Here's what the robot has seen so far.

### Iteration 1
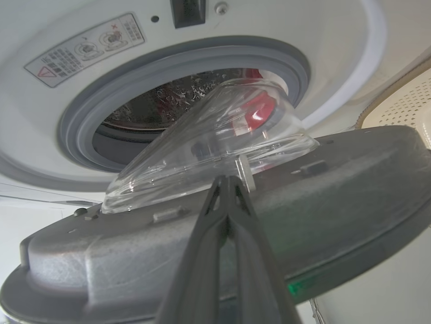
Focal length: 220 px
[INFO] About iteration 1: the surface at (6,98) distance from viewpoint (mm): 160
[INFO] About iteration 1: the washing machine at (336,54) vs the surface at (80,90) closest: surface at (80,90)

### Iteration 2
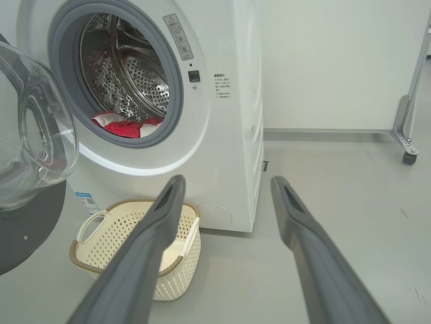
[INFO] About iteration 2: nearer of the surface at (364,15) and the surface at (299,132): surface at (364,15)
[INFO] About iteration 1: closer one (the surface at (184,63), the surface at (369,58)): surface at (184,63)

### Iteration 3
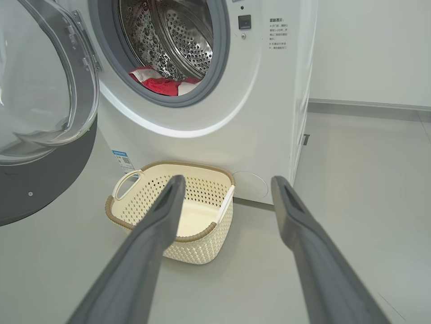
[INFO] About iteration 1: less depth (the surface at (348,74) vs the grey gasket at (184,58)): grey gasket at (184,58)
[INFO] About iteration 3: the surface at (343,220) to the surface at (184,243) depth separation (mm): 118
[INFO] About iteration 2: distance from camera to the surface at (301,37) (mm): 866
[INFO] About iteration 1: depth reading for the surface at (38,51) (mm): 134
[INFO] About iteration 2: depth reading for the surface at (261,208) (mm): 750
